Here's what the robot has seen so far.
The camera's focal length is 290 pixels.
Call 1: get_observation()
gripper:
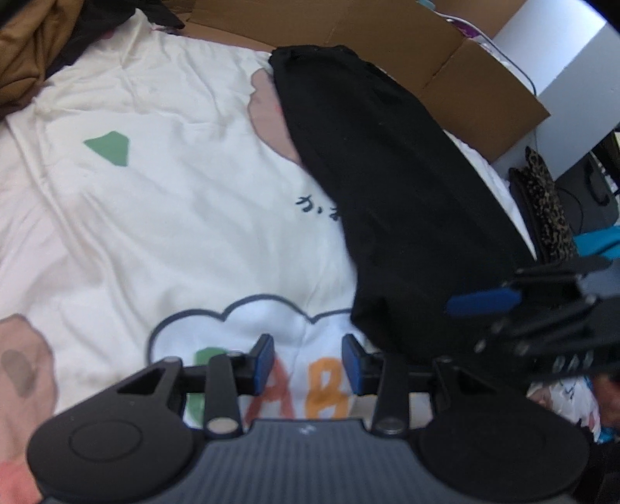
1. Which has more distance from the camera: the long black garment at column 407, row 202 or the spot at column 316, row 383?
The long black garment at column 407, row 202 sits farther back.
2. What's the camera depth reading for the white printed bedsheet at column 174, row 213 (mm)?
The depth is 180 millimetres.
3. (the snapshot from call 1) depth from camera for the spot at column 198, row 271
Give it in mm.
Approximately 171 millimetres.
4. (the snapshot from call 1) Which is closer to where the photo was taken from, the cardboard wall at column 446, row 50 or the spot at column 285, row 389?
It looks like the spot at column 285, row 389 is nearer.
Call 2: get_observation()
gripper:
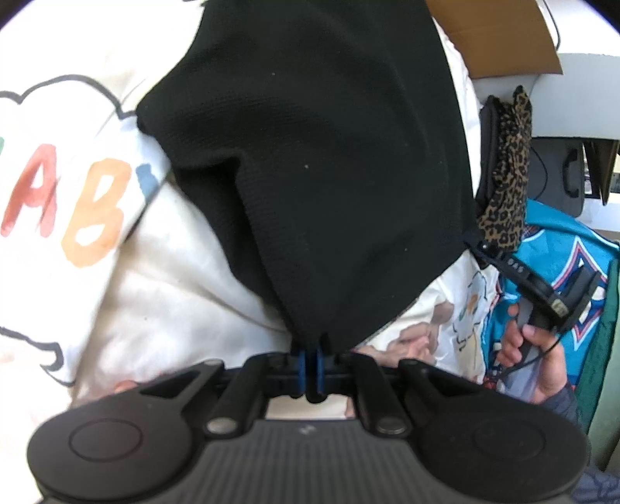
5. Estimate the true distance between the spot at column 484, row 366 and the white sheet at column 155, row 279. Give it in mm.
That's roughly 558 millimetres.
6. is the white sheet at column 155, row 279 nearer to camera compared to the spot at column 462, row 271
Yes.
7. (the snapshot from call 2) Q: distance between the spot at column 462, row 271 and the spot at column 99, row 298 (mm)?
Best guess: 347 millimetres.
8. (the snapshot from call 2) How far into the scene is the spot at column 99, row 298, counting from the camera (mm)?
It's 77 millimetres away.
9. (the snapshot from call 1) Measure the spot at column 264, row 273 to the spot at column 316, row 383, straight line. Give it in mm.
~80 millimetres
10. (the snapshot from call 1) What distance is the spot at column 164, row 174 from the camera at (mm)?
190 millimetres or so.
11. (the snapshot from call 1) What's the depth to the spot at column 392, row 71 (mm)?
Somewhere near 424 millimetres.
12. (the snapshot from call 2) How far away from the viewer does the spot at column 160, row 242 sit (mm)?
That's 96 millimetres.
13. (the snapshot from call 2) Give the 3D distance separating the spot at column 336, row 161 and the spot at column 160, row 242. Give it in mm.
Close to 105 millimetres.
